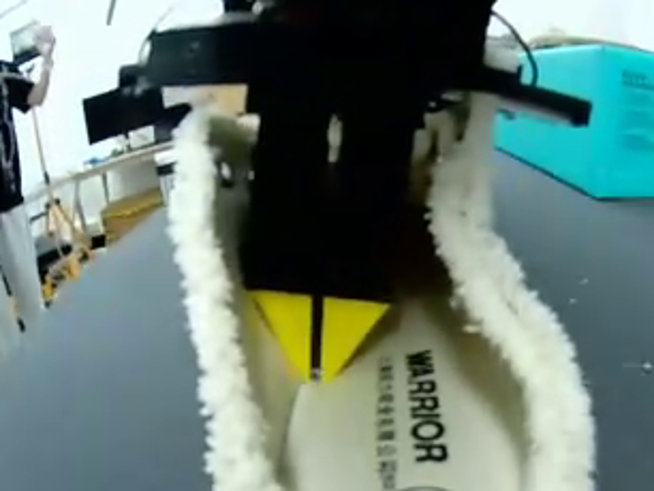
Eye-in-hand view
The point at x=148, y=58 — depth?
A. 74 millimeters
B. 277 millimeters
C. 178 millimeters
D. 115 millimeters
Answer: D. 115 millimeters
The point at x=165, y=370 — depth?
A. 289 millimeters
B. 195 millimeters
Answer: B. 195 millimeters
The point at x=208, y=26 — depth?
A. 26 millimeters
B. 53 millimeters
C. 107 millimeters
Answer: C. 107 millimeters
